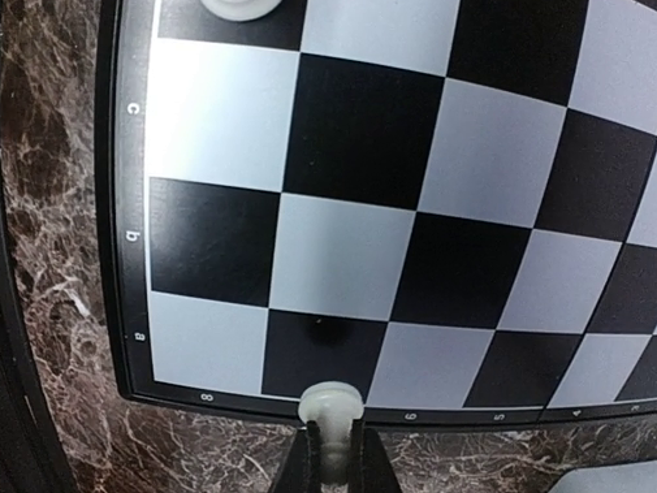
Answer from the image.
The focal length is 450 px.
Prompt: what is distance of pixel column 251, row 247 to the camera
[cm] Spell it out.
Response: Eleven centimetres

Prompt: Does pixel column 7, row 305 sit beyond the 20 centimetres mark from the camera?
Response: No

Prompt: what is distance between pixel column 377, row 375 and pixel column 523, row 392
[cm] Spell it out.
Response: Five centimetres

